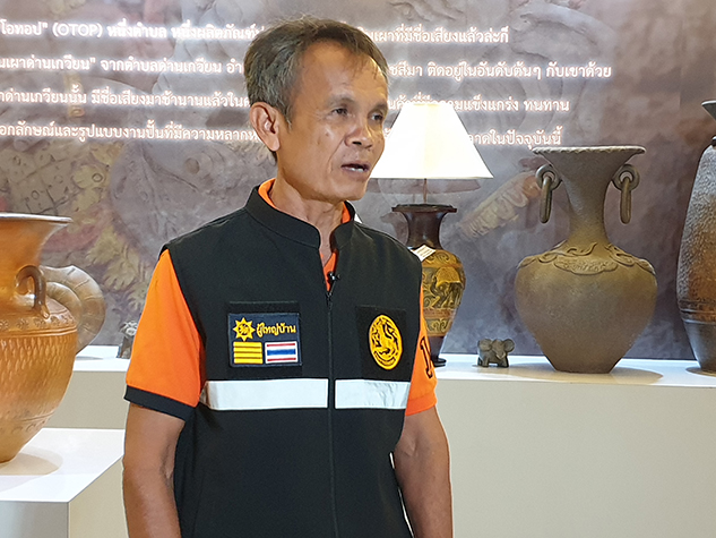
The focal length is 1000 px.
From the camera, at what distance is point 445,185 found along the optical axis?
13.0ft

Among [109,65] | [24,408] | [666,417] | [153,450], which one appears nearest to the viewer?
[153,450]

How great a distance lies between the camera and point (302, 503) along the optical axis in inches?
55.7

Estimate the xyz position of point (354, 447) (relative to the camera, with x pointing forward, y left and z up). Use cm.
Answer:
(145, 1, -26)

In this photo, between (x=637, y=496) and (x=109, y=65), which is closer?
(x=637, y=496)

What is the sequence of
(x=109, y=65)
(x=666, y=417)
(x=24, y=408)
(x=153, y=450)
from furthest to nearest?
(x=109, y=65), (x=666, y=417), (x=24, y=408), (x=153, y=450)

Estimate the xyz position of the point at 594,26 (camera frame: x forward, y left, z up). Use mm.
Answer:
(3889, -907, 929)

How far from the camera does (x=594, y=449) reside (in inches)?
125

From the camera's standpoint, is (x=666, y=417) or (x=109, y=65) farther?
(x=109, y=65)

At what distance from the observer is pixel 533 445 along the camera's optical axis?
319 centimetres

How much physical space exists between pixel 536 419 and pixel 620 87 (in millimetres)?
1436

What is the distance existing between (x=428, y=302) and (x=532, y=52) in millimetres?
1111

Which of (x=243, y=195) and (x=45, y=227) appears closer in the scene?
(x=45, y=227)

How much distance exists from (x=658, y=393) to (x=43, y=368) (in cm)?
203

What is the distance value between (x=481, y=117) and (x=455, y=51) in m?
0.27

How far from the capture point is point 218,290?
142cm

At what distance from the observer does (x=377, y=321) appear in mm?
1503

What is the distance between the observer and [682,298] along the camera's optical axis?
11.9 feet

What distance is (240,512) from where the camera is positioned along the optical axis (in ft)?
4.60

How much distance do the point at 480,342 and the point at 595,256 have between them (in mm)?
494

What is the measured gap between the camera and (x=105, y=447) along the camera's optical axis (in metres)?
2.01

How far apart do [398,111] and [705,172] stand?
3.78 feet

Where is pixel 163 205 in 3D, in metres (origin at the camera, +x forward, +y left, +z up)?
(3.96, 0.77, 0.25)
